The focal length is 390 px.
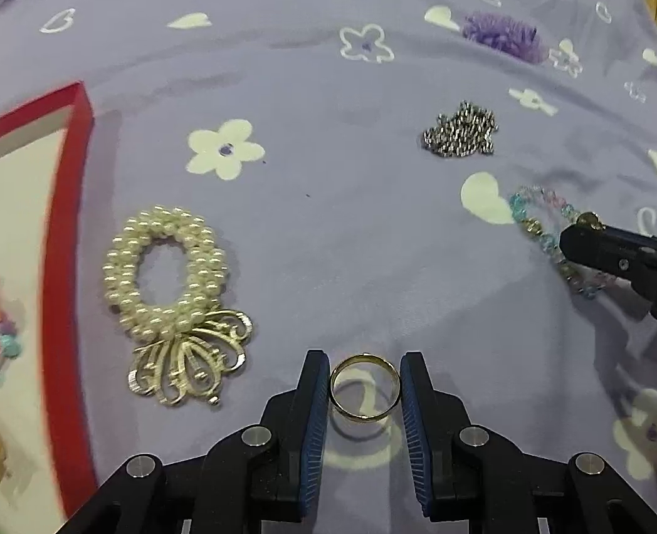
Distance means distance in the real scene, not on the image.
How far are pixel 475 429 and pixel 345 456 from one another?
0.200ft

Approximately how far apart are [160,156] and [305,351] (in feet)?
0.437

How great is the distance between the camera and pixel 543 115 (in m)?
0.252

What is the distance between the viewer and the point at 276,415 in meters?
0.092

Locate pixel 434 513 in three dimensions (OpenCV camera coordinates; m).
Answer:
(0.020, 0.050, 0.065)

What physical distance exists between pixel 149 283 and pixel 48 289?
0.046 meters

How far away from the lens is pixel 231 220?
0.578 ft

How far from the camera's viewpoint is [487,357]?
0.486 ft

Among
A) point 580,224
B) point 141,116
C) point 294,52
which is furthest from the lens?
point 294,52

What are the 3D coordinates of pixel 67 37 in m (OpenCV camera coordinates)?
(-0.230, -0.193, 0.232)

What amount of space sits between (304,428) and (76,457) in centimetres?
8.8

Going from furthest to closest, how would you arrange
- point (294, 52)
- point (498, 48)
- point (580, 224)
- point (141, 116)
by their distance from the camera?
1. point (498, 48)
2. point (294, 52)
3. point (141, 116)
4. point (580, 224)

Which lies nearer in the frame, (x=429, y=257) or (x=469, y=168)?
(x=429, y=257)

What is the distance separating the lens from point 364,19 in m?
0.287

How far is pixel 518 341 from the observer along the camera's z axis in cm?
15.3

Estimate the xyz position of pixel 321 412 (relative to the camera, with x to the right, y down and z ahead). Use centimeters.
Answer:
(-0.2, 3.9, 10.0)

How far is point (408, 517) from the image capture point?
0.361ft

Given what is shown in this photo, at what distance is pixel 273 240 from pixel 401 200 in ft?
0.225

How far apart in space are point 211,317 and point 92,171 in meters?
0.121

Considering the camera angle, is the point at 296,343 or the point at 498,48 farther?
the point at 498,48

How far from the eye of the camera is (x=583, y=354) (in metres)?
0.148

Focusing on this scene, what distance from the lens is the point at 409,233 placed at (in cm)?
18.2
